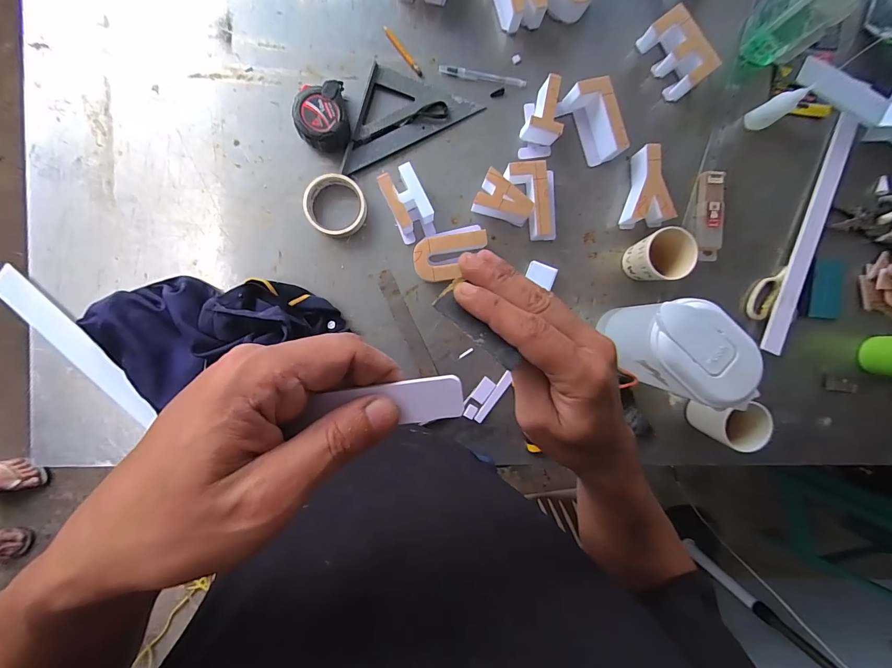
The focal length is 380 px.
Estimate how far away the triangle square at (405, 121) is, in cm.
58.7
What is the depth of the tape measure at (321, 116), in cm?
56.6
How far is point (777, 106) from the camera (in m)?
0.569
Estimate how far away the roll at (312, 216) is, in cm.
57.7
